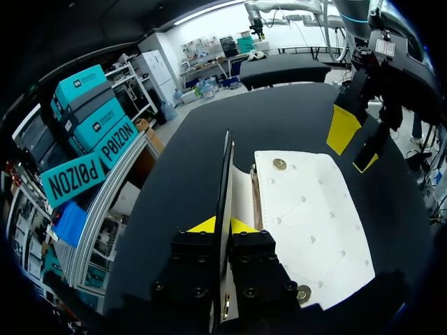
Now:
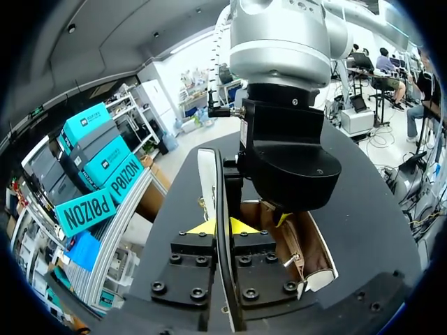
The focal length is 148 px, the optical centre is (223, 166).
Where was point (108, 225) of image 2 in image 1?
[96, 193]
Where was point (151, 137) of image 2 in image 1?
[149, 107]
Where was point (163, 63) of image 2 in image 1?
[165, 34]
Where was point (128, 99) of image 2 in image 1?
[127, 69]
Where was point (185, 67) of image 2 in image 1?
[188, 39]
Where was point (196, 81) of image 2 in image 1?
[199, 53]
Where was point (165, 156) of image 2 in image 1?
[163, 126]
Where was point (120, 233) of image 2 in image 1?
[108, 202]
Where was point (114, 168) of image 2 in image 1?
[106, 131]
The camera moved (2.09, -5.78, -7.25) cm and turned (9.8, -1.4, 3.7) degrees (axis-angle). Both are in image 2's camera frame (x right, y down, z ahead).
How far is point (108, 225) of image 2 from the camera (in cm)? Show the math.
In image 1: (96, 193)
Lens distortion: too large to triangulate
Depth ≈ 56.8 cm
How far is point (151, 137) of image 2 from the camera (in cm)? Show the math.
In image 1: (149, 107)
Lens distortion: too large to triangulate
Depth ≈ 387.7 cm
